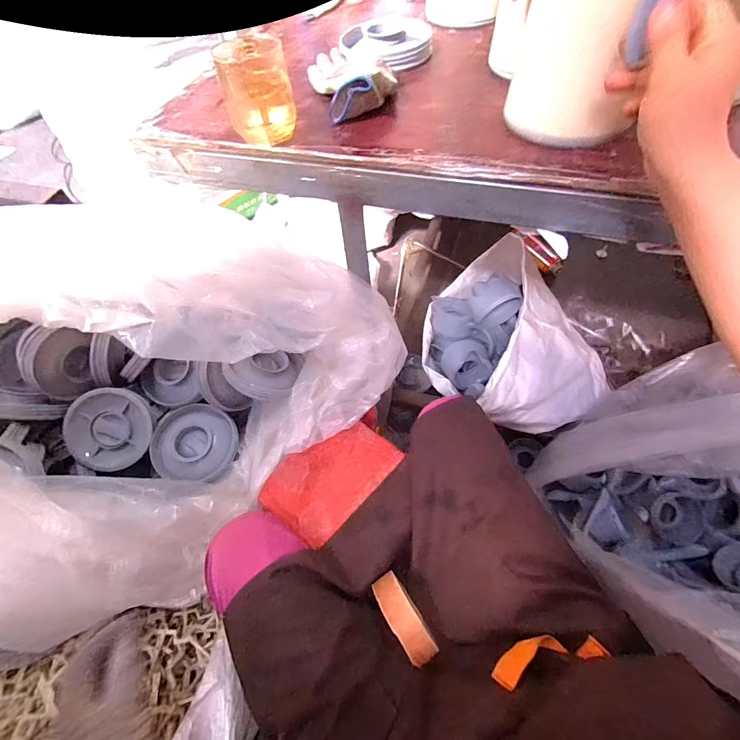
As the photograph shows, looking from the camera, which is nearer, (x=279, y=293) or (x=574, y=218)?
(x=574, y=218)

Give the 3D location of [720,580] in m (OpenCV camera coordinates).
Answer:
(0.590, 0.355, 0.589)

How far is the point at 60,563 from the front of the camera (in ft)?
1.309

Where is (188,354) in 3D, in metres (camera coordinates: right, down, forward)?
(-0.273, -0.024, 0.523)

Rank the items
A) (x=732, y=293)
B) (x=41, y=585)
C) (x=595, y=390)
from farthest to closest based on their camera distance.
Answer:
(x=595, y=390) → (x=41, y=585) → (x=732, y=293)

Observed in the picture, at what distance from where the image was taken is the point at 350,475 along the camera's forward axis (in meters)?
0.528

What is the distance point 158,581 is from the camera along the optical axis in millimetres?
456

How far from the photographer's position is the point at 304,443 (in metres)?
0.535

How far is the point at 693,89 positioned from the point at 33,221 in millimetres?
795

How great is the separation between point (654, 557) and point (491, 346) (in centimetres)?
50.9

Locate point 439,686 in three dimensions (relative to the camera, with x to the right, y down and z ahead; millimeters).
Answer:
(75, 341, 376)

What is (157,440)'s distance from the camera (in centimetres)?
59.6

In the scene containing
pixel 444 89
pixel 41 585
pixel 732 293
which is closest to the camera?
pixel 732 293

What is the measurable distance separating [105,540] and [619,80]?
2.389ft

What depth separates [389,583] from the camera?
16.96 inches

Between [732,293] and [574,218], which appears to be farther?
[574,218]

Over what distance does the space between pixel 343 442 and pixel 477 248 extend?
0.938m

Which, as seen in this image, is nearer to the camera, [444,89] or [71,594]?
[71,594]

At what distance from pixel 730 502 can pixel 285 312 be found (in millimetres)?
867

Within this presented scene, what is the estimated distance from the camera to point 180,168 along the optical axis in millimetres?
482

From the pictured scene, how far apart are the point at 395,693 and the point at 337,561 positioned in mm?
148

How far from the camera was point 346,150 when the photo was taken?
406mm

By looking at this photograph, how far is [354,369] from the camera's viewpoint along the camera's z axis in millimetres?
575
